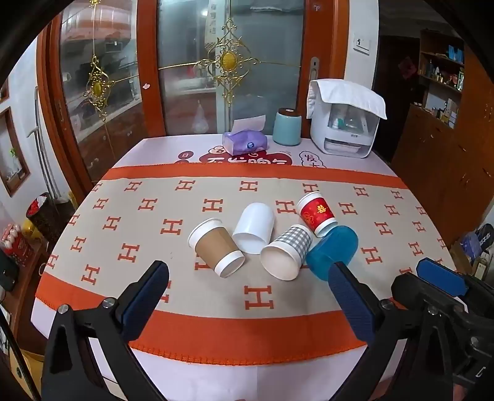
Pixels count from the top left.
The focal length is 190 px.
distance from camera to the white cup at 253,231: 316mm
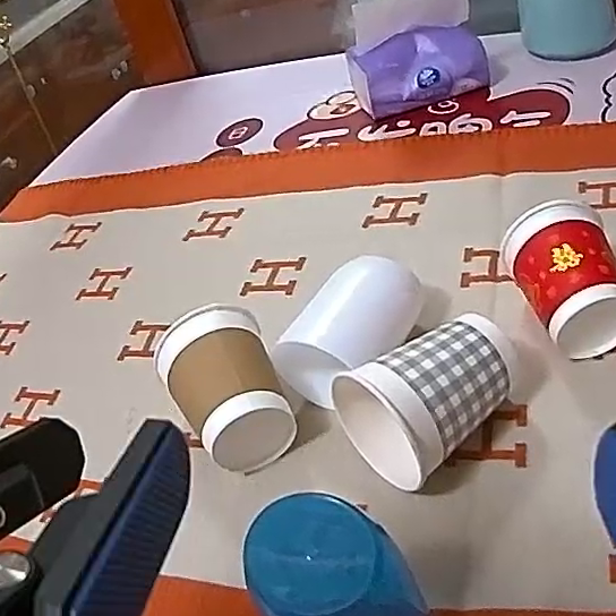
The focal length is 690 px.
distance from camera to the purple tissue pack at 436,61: 699mm
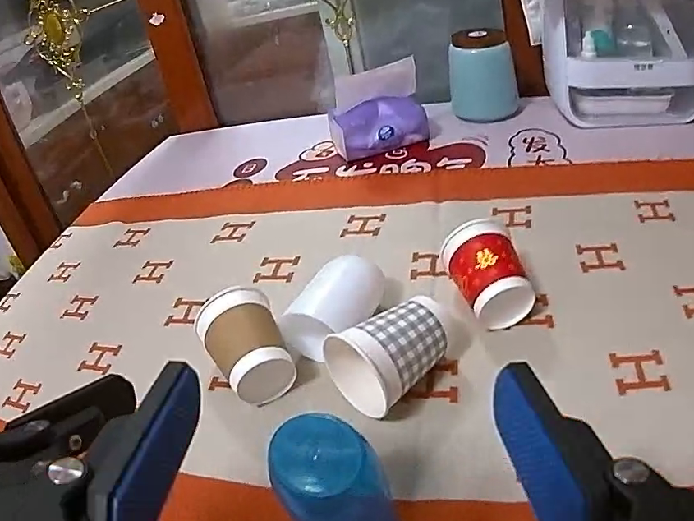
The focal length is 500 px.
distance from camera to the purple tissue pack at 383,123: 722mm
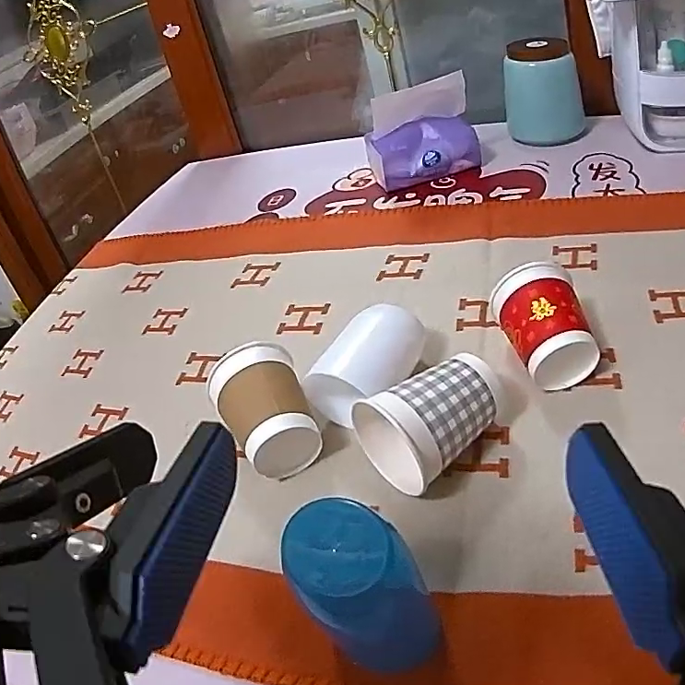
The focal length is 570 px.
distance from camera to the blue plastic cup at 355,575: 217mm
